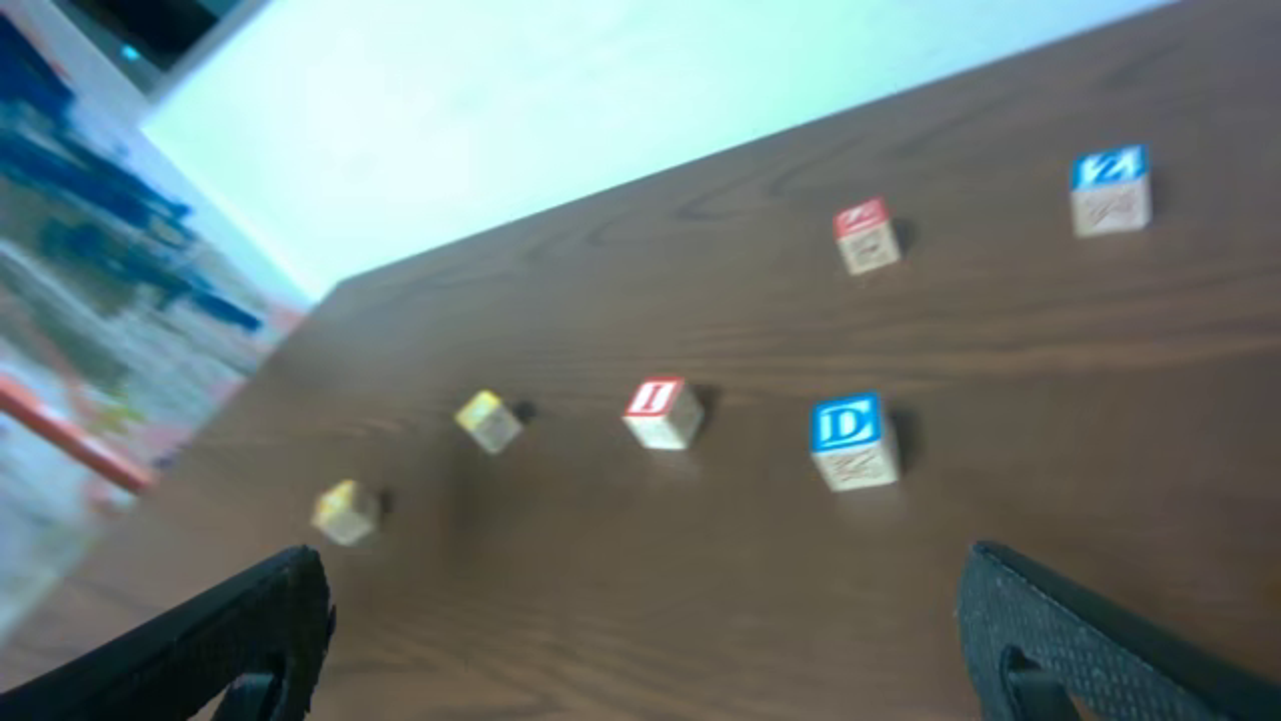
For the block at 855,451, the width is 3.5 cm.
